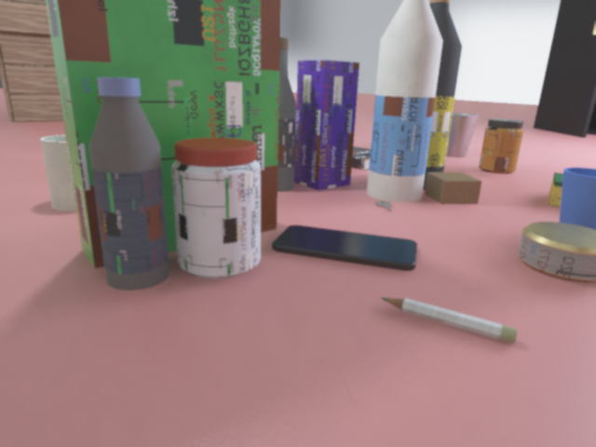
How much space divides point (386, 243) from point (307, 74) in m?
0.343

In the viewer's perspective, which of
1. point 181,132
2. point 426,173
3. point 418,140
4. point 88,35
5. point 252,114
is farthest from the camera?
point 426,173

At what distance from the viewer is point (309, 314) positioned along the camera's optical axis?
0.325 m

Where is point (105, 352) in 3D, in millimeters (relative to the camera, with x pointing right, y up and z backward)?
(-126, -84, -272)

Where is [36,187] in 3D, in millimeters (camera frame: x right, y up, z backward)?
(-409, 56, -651)

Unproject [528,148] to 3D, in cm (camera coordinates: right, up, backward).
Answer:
(69.5, 22.6, -125.4)

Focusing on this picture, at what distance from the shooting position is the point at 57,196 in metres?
0.542

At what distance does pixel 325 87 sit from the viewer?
640 millimetres

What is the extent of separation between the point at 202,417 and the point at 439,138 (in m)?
0.602

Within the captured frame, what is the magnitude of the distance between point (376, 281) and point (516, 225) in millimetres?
279

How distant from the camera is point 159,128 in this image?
387 millimetres

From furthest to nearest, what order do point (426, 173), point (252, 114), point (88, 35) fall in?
point (426, 173)
point (252, 114)
point (88, 35)

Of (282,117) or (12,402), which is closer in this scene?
(12,402)

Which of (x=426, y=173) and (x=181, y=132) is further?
(x=426, y=173)

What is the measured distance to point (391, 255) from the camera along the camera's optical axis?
0.420 metres

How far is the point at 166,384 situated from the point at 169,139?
234 mm

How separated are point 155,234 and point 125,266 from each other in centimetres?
3.6

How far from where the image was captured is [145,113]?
1.234 feet

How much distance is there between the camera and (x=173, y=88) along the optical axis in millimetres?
385

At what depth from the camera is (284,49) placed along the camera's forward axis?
0.621 meters

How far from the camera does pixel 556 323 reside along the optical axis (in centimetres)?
32.4

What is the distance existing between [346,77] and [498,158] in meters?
0.403
